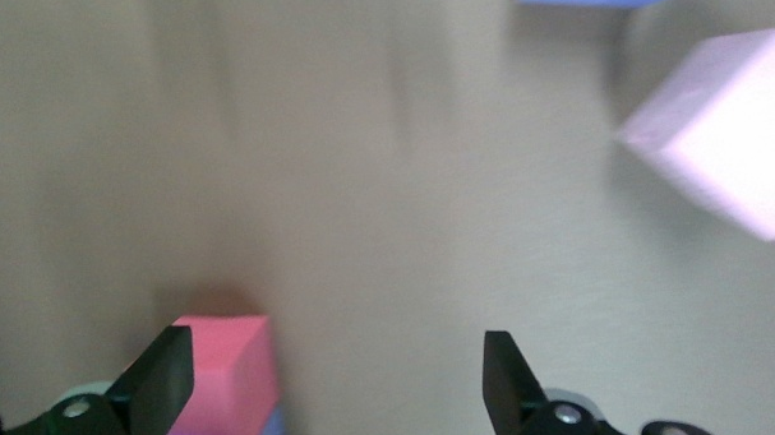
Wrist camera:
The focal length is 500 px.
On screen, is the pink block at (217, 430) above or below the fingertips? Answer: below
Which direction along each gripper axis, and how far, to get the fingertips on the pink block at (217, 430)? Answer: 61 millimeters left, then 66 millimeters down, then 60 millimeters forward
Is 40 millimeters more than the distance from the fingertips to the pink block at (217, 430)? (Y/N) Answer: N
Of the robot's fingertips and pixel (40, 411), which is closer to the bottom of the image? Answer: pixel (40, 411)
